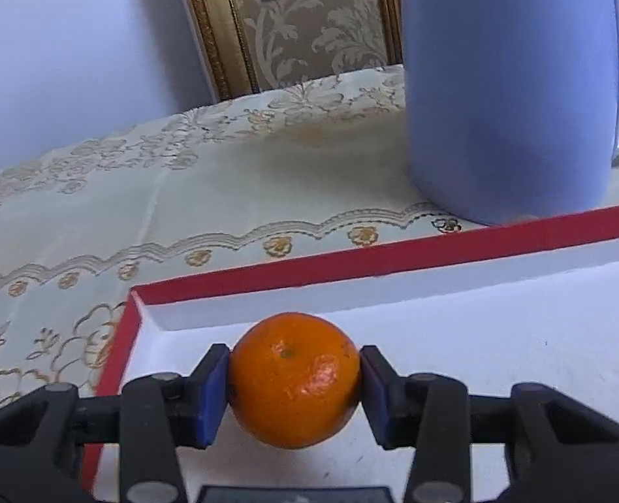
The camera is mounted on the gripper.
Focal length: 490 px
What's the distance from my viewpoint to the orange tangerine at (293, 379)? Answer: 12.5 centimetres
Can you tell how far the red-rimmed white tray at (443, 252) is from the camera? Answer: 23.5 centimetres
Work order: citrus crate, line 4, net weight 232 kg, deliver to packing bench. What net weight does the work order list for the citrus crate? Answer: 232 kg
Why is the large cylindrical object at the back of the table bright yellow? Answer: It isn't yellow; the cylindrical object at the back is blue.
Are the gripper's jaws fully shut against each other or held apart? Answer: Held apart, around a fruit
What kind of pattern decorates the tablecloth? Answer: A floral pattern
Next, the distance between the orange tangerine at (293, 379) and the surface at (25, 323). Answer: 26.0 centimetres
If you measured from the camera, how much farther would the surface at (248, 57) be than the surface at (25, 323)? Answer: 54.1 centimetres
